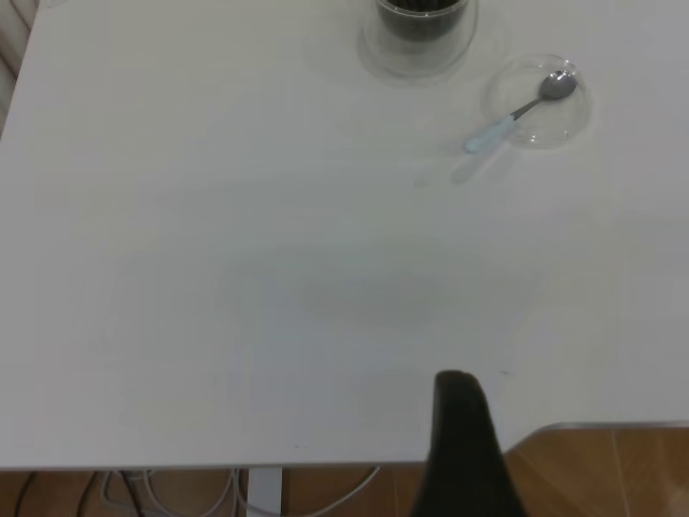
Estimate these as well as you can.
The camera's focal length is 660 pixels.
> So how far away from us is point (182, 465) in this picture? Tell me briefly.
Point (182, 465) sits about 46.4cm away.
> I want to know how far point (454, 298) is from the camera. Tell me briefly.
It's about 50.4cm away.
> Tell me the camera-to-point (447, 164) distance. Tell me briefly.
55.3cm or so.
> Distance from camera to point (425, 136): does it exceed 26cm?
yes
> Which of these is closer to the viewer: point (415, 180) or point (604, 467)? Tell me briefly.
Point (415, 180) is nearer the lens.
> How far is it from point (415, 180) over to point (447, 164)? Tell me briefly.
Estimated: 3.1cm.
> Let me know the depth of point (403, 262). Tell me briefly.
Around 51.9cm.
